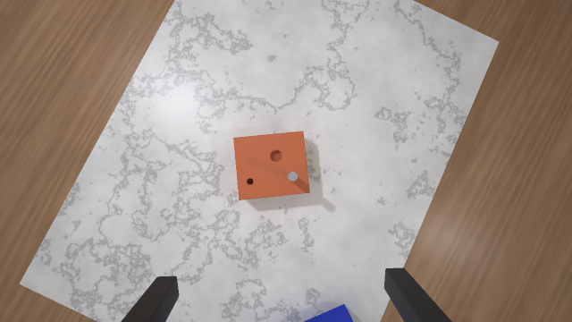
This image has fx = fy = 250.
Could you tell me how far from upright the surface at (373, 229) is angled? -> 90°
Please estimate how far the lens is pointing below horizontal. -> 86°
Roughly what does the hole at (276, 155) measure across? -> 1 centimetre
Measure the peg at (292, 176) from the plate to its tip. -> 4 centimetres
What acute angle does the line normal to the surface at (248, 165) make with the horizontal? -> 90°
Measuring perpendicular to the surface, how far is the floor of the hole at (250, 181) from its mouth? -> 1 centimetre
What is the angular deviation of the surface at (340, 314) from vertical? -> 0°
